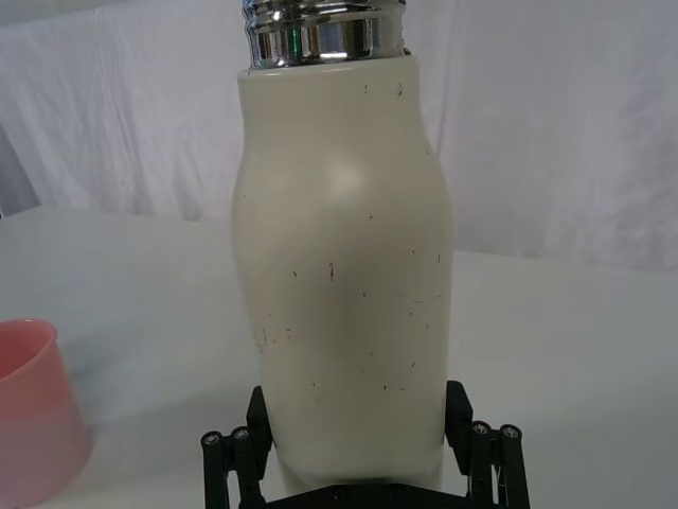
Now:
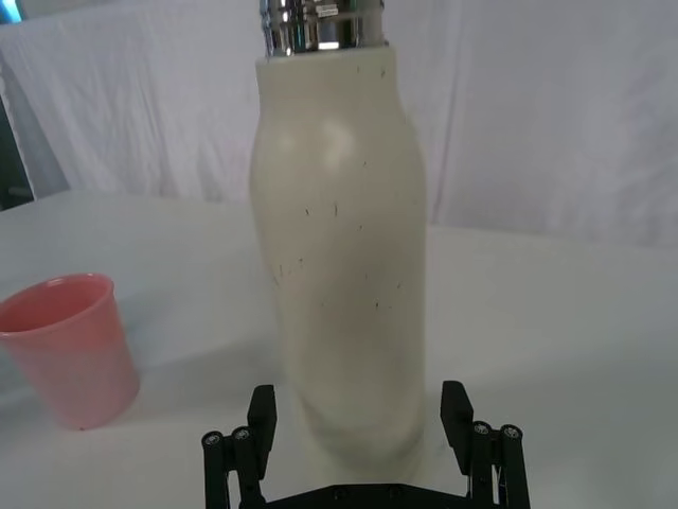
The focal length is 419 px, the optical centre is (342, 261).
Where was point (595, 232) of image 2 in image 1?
[593, 255]
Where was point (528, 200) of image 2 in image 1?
[522, 221]
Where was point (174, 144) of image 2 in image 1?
[149, 159]
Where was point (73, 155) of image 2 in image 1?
[43, 169]
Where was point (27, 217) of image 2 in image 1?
out of view
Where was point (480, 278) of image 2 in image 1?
[476, 308]
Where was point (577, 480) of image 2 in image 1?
out of view
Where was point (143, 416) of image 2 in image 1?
[95, 485]
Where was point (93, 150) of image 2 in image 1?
[64, 164]
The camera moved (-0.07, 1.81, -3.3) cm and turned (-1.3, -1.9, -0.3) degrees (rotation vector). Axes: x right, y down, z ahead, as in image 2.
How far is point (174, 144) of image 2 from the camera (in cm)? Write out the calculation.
In image 1: (149, 159)
Lens distortion: small
With the camera's turn undone = (149, 159) rotated by (1.3, 1.9, 0.3) degrees = (165, 149)
Parallax in x = 165 - 174 = -9 px, too small to triangulate
Depth by eye ≈ 73.5 cm
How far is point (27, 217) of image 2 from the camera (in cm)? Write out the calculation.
In image 1: out of view, so can't triangulate
Depth by eye ≈ 71.8 cm
